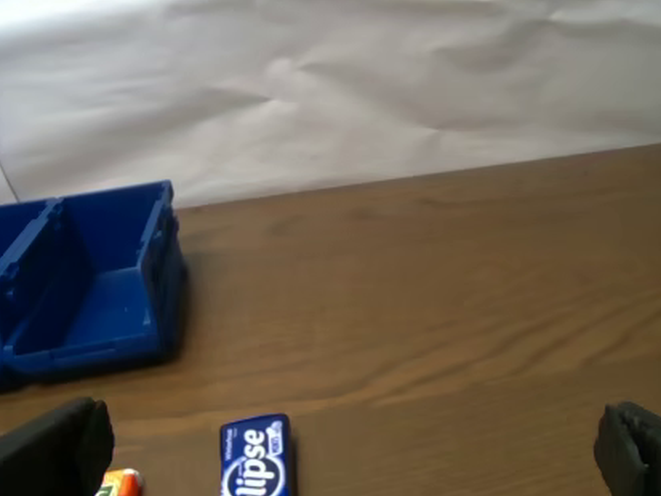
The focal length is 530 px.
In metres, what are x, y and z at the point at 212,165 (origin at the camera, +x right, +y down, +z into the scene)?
(-0.131, -0.092, 0.592)

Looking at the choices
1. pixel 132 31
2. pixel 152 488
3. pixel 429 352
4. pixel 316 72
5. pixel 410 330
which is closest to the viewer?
pixel 152 488

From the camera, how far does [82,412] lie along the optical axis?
90mm

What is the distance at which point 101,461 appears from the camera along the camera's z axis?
9.7cm

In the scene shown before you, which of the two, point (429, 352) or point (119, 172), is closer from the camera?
point (429, 352)

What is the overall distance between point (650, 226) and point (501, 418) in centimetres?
29.2

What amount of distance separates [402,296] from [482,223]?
5.83 inches

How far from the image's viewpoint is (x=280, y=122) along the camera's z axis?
0.575 metres

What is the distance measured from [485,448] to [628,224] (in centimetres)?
31.0

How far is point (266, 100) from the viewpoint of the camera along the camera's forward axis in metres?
0.560

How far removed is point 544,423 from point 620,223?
10.88 inches

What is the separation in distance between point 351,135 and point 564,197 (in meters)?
0.243

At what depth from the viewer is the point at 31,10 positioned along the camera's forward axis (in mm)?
492

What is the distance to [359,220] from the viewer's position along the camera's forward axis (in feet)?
1.801

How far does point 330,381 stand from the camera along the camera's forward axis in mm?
350

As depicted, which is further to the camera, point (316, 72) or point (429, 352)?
point (316, 72)

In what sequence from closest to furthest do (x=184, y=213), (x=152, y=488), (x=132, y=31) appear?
(x=152, y=488), (x=132, y=31), (x=184, y=213)

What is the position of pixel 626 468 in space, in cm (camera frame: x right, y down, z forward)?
(5.1, 3.8, 8.7)

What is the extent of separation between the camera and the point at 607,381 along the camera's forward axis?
321 mm

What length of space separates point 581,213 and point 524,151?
0.488ft

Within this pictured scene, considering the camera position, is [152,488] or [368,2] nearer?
[152,488]

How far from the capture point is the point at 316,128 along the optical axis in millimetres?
584

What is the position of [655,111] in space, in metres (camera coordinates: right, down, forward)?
(0.405, -0.171, 0.626)
